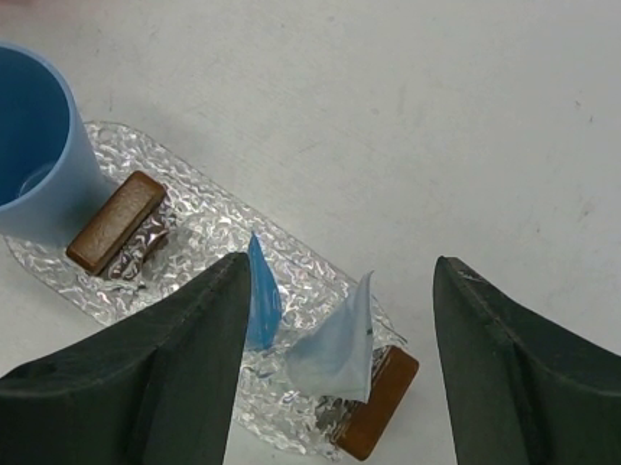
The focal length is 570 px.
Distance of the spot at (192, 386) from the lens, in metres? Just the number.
0.098
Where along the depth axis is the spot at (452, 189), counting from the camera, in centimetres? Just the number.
41.8
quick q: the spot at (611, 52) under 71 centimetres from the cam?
Yep.
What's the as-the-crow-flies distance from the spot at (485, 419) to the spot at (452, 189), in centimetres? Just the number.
33.9
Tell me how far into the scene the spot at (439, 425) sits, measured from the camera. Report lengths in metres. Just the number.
0.380
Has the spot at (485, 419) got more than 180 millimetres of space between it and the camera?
Nope.
